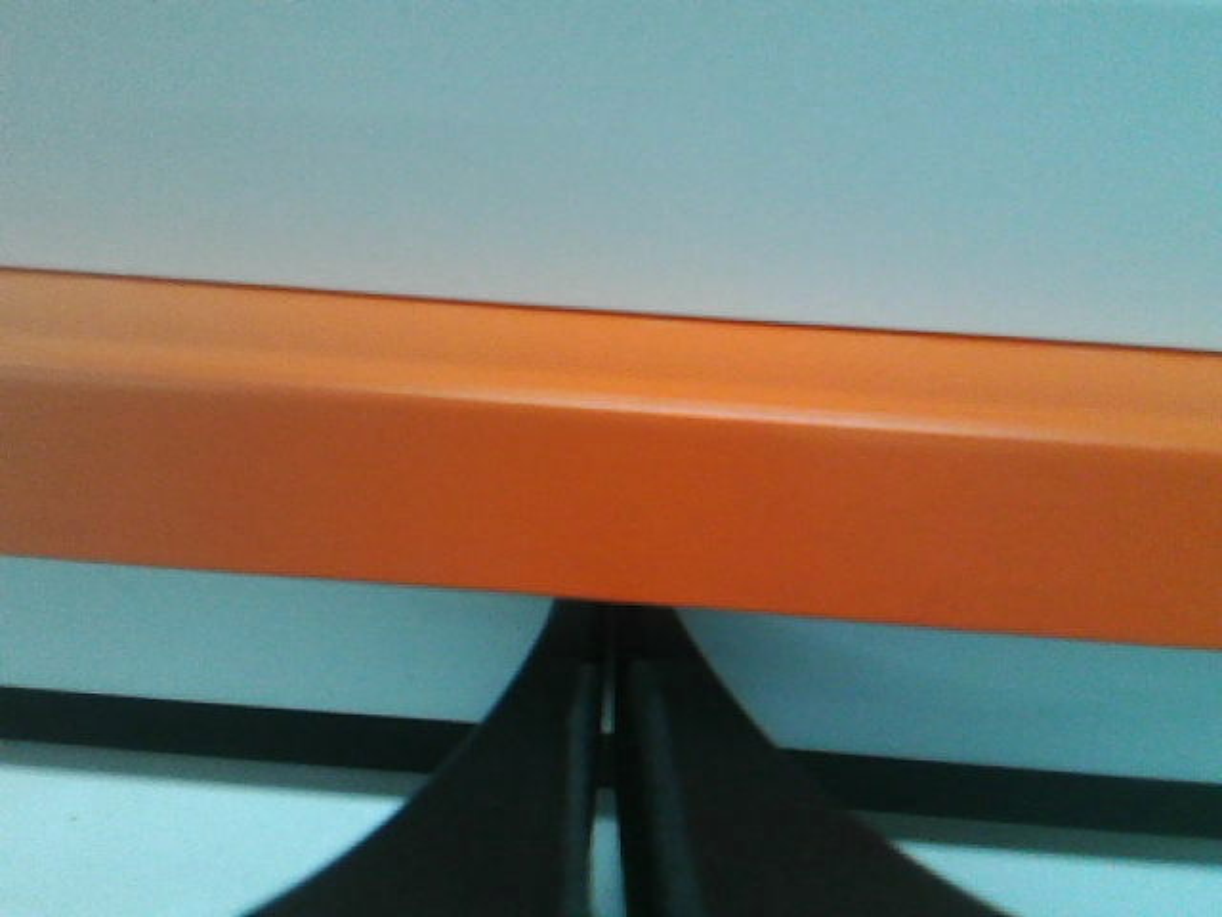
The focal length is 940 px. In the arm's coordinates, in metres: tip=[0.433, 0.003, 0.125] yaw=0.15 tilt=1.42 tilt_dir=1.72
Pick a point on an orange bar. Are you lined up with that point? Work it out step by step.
Orange bar: at (867, 476)
Where the gripper would land if lowered straight down: (615, 663)
Error right in the picture ≈ 0.020 m
Error up in the picture ≈ -0.024 m, ignoring height (the point only appears above the landing spot because of the viewpoint)
Picture right, in the arm's axes = (cos(yaw), sin(yaw)) = (cos(0.15), sin(0.15)) = (0.989, 0.149)
Picture up, in the arm's axes = (-sin(yaw), cos(yaw)) = (-0.149, 0.989)
Move = error right * picture right + error up * picture up = 0.020 * (0.989, 0.149) + (-0.024) * (-0.149, 0.989) = (0.023, -0.021) m
New position = tip + move = (0.433, 0.003) + (0.023, -0.021) = (0.456, -0.018) m
Length of the move = sqrt(0.023^2 + (-0.021)^2) = 0.031 m
Lined up (within 0.02 m)? 0.031 >= 0.02, so no
